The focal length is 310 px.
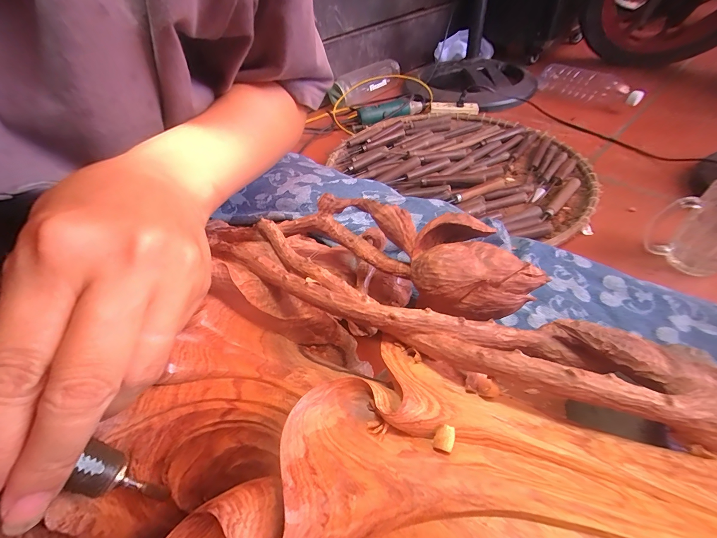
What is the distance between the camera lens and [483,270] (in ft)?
0.48

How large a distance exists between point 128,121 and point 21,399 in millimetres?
153

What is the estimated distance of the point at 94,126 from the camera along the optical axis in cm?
16.9

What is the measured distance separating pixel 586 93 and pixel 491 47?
0.40 metres

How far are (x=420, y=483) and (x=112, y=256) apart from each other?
0.12 m

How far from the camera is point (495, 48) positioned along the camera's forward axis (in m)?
1.03

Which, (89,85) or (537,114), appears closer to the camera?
(89,85)

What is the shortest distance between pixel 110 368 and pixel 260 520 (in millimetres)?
69

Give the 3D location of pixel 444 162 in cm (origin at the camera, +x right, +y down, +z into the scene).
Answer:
(17.5, -21.6, 62.8)

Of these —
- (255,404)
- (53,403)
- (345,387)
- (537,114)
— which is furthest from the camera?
(537,114)

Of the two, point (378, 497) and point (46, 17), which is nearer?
point (378, 497)

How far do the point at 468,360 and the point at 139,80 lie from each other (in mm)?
222

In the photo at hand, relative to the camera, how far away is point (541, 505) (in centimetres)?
8.8

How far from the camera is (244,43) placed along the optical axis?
197 millimetres

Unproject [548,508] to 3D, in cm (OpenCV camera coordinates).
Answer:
(5.3, 6.7, 8.7)

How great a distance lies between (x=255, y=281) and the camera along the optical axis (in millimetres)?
199

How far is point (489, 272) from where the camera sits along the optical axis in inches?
5.73

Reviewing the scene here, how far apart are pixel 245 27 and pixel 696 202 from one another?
53.5 centimetres

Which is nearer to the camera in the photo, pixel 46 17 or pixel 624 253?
pixel 46 17

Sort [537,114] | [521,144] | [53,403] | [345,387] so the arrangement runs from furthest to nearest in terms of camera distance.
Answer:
1. [537,114]
2. [521,144]
3. [345,387]
4. [53,403]

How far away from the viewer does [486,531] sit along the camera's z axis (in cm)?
8.9

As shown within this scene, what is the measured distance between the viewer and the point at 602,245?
49.6cm

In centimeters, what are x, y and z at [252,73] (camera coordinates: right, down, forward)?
(-8.2, -15.1, 24.0)
